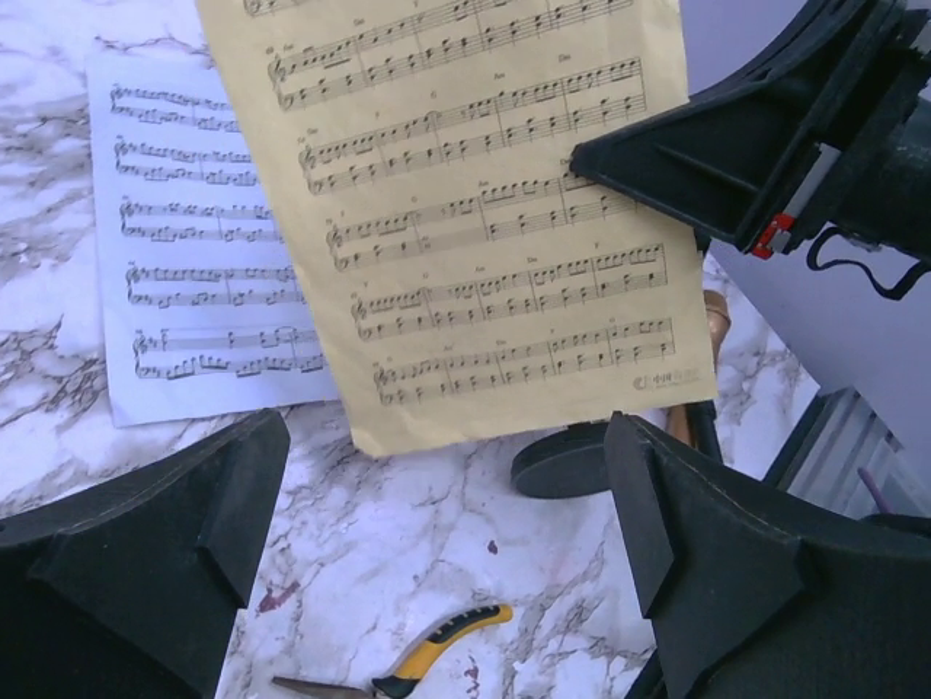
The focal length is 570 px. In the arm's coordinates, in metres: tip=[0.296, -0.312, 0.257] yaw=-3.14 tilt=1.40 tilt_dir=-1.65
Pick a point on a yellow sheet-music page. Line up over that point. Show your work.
Yellow sheet-music page: pixel (492, 294)
Where the gripper would land: (289, 564)
Offset right in the image ≈ 0.057 m
Offset up in the image ≈ 0.111 m
Image right, in the arm's axes = (cos(yaw), sin(yaw)) = (cos(-3.14), sin(-3.14)) = (-1.000, -0.002)
Image up, in the arm's axes = (-sin(yaw), cos(yaw)) = (0.002, -1.000)
Move = offset right × image right + offset up × image up = 0.057 × (-1.000, -0.002) + 0.111 × (0.002, -1.000) = (-0.057, -0.111) m
Goal = tip + move = (0.296, -0.312) + (-0.057, -0.111) = (0.239, -0.423) m
Distance to move = √((-0.057)² + (-0.111)²) = 0.125 m
Lined up before the move (within 0.02 m)? 0.125 ≥ 0.02, so no
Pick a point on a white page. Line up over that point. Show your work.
White page: pixel (208, 324)
Where the gripper would land: (289, 564)
Offset right in the image ≈ -0.076 m
Offset up in the image ≈ 0.146 m
Image right, in the arm's axes = (cos(yaw), sin(yaw)) = (cos(-3.14), sin(-3.14)) = (-1.000, -0.002)
Image up, in the arm's axes = (-sin(yaw), cos(yaw)) = (0.002, -1.000)
Move = offset right × image right + offset up × image up = -0.076 × (-1.000, -0.002) + 0.146 × (0.002, -1.000) = (0.076, -0.146) m
Goal = tip + move = (0.296, -0.312) + (0.076, -0.146) = (0.372, -0.458) m
Distance to move = √(0.076² + (-0.146)²) = 0.165 m
Lined up before the move (within 0.02 m)? 0.165 ≥ 0.02, so no
